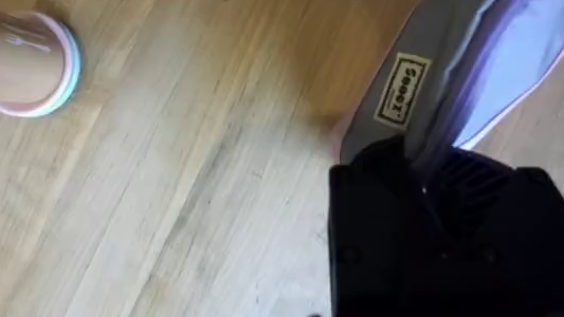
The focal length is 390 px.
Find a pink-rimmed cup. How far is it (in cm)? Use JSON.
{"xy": [26, 63], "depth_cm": 25.6}
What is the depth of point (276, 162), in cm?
27.3
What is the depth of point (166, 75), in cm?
28.8
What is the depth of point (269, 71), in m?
0.28
